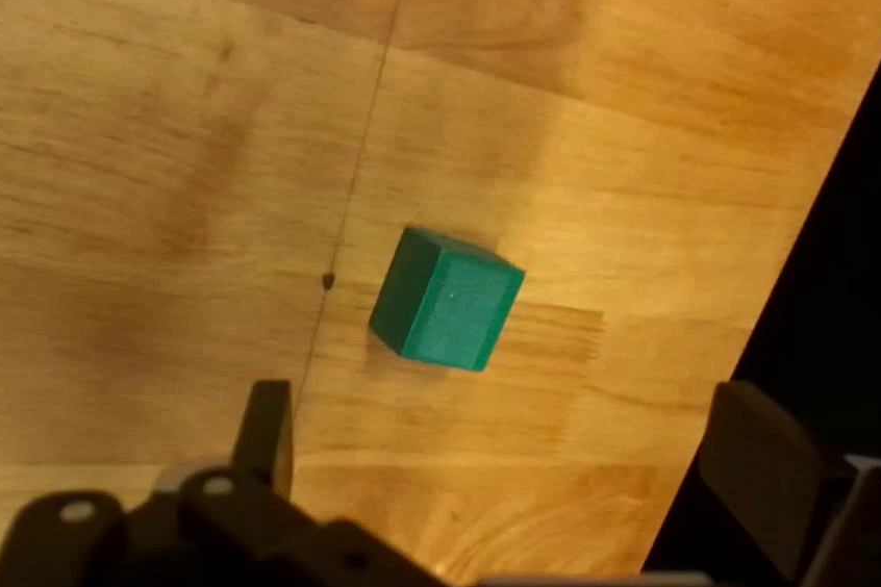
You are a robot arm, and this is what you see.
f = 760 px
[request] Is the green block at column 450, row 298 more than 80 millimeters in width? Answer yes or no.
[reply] no
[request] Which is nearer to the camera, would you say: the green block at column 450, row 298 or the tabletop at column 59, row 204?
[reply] tabletop
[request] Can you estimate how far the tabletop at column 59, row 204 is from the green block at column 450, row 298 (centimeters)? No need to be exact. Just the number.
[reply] 15
